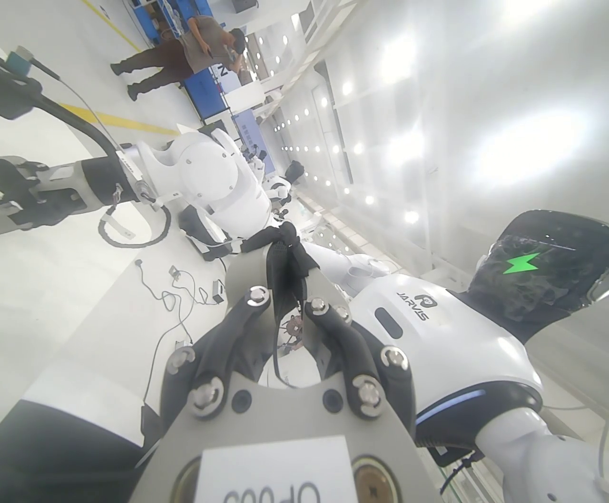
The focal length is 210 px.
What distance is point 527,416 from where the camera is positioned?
294 millimetres

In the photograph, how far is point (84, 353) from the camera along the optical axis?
92.7 cm

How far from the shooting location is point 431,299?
0.39 m

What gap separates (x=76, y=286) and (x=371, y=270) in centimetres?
64.0

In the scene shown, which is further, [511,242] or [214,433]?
[511,242]

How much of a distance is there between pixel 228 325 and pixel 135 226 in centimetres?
67.1

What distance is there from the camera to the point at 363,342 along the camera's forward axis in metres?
0.08

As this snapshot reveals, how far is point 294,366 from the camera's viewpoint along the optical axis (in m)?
0.43

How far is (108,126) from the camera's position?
1812 millimetres

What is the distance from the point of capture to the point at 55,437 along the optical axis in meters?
0.47

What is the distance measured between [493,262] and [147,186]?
629mm

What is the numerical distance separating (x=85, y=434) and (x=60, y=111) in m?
0.73

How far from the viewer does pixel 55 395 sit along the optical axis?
521mm

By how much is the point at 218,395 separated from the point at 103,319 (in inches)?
55.24

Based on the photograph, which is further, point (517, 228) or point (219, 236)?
point (219, 236)

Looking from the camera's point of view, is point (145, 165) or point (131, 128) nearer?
point (145, 165)

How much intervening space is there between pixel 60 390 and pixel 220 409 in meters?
0.81

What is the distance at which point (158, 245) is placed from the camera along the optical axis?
1767mm

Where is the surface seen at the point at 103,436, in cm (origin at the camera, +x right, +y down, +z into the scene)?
(-49.9, 49.1, 55.9)

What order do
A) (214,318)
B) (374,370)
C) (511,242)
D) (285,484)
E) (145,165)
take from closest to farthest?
(285,484)
(374,370)
(145,165)
(511,242)
(214,318)

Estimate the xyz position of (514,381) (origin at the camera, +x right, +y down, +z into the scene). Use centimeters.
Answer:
(32.0, 18.9, 30.6)

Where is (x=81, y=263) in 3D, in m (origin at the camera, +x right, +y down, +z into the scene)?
(-0.400, 0.026, 0.401)

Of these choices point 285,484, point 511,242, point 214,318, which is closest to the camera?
point 285,484
